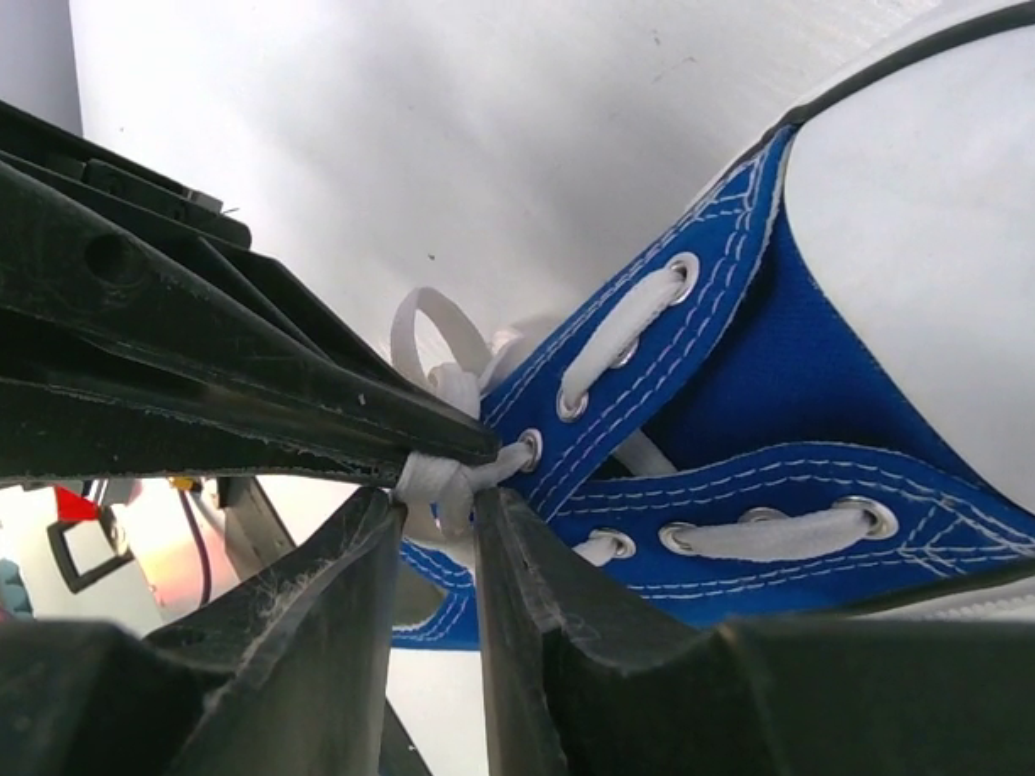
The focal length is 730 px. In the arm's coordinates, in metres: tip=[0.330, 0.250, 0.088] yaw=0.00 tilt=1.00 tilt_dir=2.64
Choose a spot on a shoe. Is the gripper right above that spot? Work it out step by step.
Shoe: at (834, 421)
Going straight down, the gripper lands at: (435, 492)
Error right in the picture ≈ 0.056 m
Error up in the picture ≈ 0.028 m
Picture right, in the arm's axes = (cos(yaw), sin(yaw)) = (cos(0.00), sin(0.00)) = (1.000, 0.000)
Picture up, in the arm's axes = (-sin(yaw), cos(yaw)) = (0.000, 1.000)
Move = error right × picture right + error up × picture up = 0.056 × (1.000, 0.000) + 0.028 × (0.000, 1.000) = (0.056, 0.028) m
Goal = tip + move = (0.330, 0.250) + (0.056, 0.028) = (0.386, 0.278) m
Distance to move = √(0.056² + 0.028²) = 0.063 m
Lined up (within 0.02 m)? 0.063 ≥ 0.02, so no
